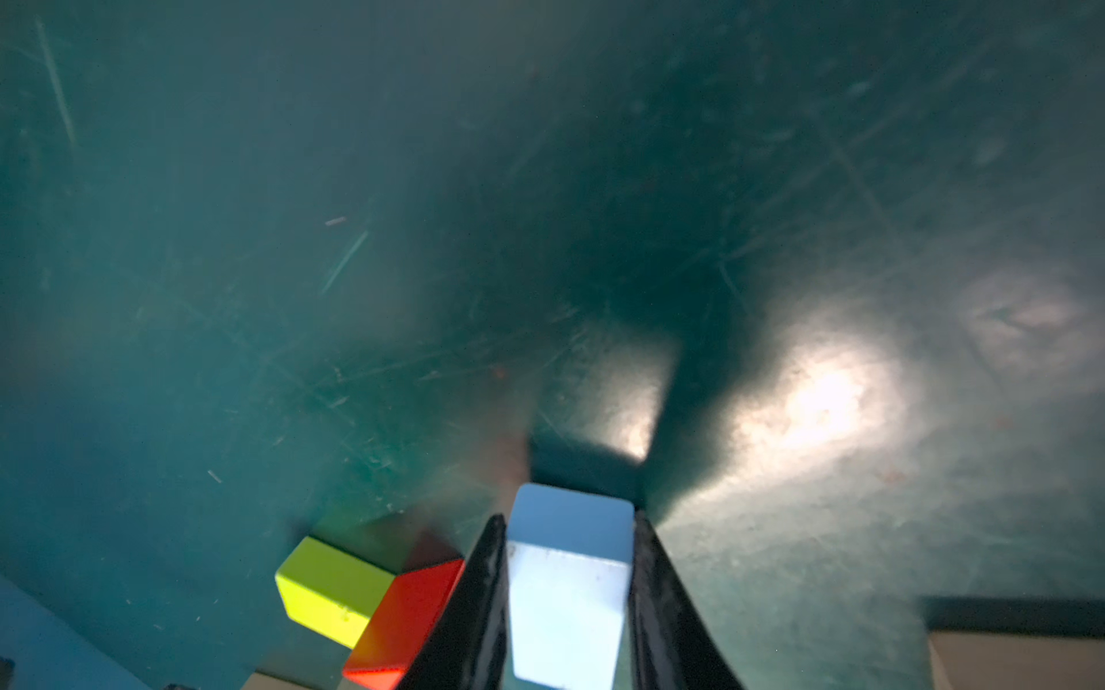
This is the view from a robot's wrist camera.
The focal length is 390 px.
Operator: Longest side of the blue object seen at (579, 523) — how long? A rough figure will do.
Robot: 26 mm, roughly.
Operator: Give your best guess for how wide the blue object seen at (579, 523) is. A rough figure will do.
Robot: 14 mm wide.
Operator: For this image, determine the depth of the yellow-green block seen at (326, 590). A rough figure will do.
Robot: 132 mm.
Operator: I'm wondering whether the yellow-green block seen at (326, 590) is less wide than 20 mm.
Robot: No.
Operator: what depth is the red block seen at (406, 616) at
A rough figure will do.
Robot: The red block seen at (406, 616) sits about 118 mm away.
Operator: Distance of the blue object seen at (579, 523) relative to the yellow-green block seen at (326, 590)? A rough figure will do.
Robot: Roughly 106 mm.
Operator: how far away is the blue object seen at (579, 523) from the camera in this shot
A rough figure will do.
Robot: I'd estimate 83 mm.
